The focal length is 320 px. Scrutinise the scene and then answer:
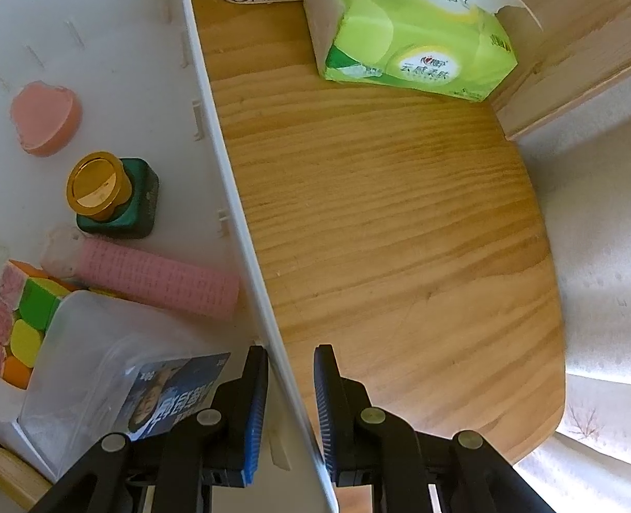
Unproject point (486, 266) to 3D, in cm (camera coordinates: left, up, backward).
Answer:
(-11.8, -0.5, -19.8)

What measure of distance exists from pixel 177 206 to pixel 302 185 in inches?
2.79

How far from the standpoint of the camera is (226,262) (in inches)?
6.29

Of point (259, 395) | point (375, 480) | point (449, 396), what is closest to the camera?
point (375, 480)

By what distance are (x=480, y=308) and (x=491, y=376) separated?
0.167ft

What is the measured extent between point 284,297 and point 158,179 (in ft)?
0.32

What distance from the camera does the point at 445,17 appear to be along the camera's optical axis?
138mm

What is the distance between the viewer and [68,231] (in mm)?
121

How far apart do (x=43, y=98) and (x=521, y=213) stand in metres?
0.35

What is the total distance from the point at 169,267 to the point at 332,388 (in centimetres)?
9.3

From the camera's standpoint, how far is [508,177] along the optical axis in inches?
8.37

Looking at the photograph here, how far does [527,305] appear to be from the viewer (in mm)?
204

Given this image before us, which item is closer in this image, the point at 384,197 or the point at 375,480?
the point at 375,480

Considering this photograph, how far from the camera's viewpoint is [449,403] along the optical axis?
183 millimetres

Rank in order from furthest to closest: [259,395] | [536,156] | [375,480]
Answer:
[536,156] > [259,395] > [375,480]

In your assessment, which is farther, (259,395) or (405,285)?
(405,285)

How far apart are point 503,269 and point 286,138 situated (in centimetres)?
17.2

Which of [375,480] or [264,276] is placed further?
[264,276]

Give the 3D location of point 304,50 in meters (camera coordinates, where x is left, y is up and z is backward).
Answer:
(0.005, 0.145, -0.190)

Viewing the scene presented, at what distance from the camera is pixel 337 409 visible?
0.08 meters

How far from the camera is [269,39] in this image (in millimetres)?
187

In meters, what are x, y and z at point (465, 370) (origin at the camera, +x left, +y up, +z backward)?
(-0.102, -0.074, -0.187)

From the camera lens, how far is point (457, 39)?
14.7 centimetres
